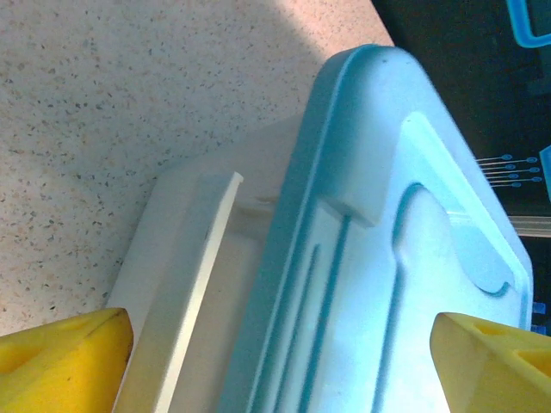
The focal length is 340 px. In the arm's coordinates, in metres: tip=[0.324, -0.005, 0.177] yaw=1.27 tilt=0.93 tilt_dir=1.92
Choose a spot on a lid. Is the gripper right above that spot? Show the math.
Lid: pixel (393, 234)
Spot straight below the gripper: (280, 329)
Error right in the picture ≈ 0.046 m
Error up in the picture ≈ 0.025 m
Picture right, in the arm's axes = (cos(yaw), sin(yaw)) = (cos(1.27), sin(1.27)) = (0.296, 0.955)
Picture up, in the arm's axes = (-sin(yaw), cos(yaw)) = (-0.955, 0.296)
Move = error right × picture right + error up × picture up = 0.046 × (0.296, 0.955) + 0.025 × (-0.955, 0.296) = (-0.010, 0.051) m
Target = tip + move = (0.324, -0.005) + (-0.010, 0.051) = (0.314, 0.046) m
Length of the move = √((-0.010)² + 0.051²) = 0.052 m
Lined up (within 0.02 m)? 0.052 ≥ 0.02, so no
